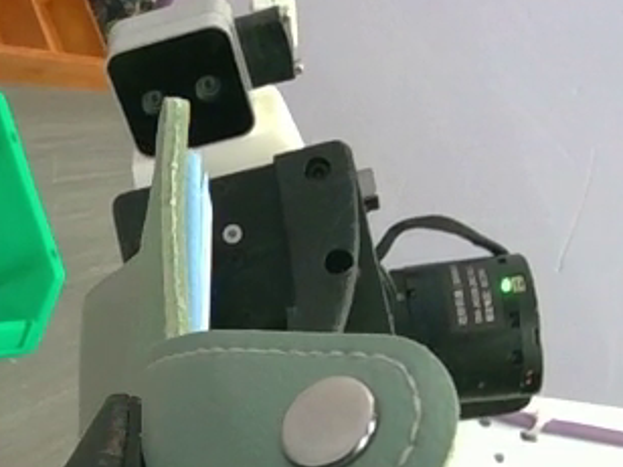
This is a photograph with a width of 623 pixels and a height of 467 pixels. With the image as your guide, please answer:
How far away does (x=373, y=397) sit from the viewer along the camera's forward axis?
0.088 metres

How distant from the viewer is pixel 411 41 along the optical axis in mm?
905

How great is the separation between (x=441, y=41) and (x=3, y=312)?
20.25 inches

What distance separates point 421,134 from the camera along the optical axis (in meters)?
0.910

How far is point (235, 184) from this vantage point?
10.66 inches

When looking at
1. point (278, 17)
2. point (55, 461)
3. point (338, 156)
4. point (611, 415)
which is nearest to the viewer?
point (338, 156)

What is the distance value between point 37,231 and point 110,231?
0.205m

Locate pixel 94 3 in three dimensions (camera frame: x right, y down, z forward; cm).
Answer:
(-20.8, -21.9, 82.9)

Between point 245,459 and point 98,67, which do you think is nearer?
point 245,459

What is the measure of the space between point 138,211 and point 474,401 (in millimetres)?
153

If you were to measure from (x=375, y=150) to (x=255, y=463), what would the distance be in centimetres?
84.5

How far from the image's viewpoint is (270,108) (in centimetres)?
29.5

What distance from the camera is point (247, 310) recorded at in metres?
0.262

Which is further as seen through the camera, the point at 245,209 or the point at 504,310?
the point at 504,310

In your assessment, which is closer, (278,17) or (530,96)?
(278,17)

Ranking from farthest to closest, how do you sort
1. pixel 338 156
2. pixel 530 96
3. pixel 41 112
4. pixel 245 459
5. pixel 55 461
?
pixel 530 96, pixel 41 112, pixel 55 461, pixel 338 156, pixel 245 459

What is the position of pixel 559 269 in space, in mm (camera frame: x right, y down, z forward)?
(232, 37, 877)

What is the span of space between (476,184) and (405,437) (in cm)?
82.7

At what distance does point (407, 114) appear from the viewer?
0.914m

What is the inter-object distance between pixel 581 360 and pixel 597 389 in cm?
3.1

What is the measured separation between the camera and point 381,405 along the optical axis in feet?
0.288

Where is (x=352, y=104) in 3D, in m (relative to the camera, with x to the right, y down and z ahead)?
(0.039, -0.131, 0.930)

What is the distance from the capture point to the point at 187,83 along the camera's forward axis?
11.03 inches
